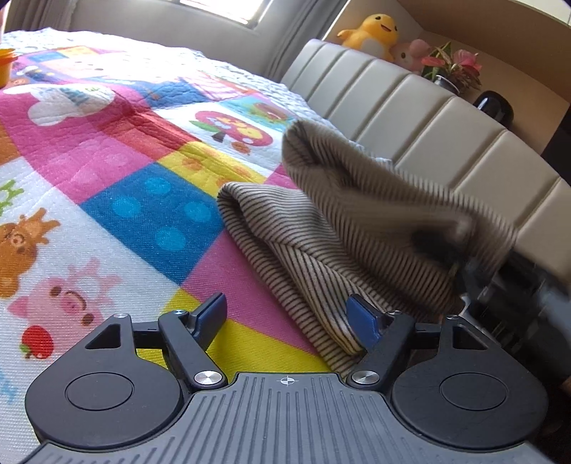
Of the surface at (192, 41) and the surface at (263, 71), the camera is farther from the surface at (263, 71).
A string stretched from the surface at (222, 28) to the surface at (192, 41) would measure 25.0 centimetres.
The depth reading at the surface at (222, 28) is 153.0 centimetres.
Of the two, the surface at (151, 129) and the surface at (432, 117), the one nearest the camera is the surface at (151, 129).
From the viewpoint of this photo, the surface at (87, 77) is 30.8 centimetres away.
